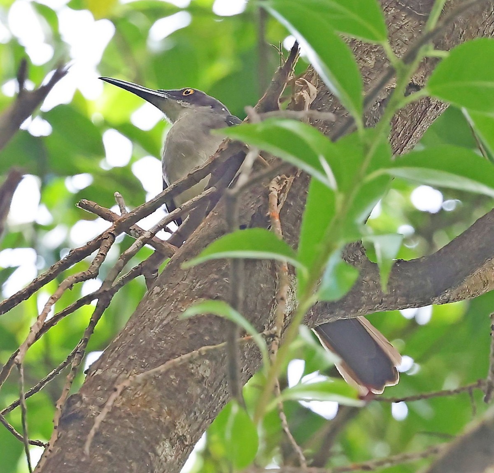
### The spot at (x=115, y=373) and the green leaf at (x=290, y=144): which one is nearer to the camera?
green leaf at (x=290, y=144)

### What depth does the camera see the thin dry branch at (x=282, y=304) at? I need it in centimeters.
56.8

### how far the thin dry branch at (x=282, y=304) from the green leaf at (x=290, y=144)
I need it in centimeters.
9.6

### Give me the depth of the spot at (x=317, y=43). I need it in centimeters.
53.6

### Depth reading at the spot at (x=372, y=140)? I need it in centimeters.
53.0

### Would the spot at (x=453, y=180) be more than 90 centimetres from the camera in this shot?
no

